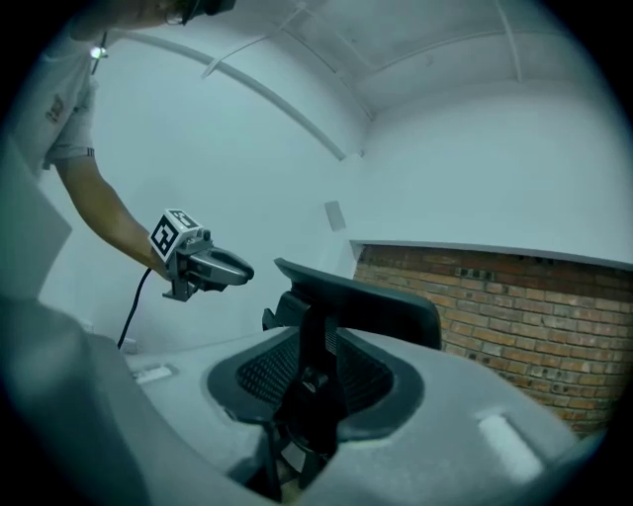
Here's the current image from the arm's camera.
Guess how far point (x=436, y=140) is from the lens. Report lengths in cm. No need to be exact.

around 82 centimeters

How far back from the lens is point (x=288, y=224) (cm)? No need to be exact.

around 102 centimeters

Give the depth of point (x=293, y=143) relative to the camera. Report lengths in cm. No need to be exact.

around 97 centimeters

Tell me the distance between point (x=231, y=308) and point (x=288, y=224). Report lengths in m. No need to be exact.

around 0.66 meters

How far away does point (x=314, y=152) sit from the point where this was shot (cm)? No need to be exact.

around 109 centimeters

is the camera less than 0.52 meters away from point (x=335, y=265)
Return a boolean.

false

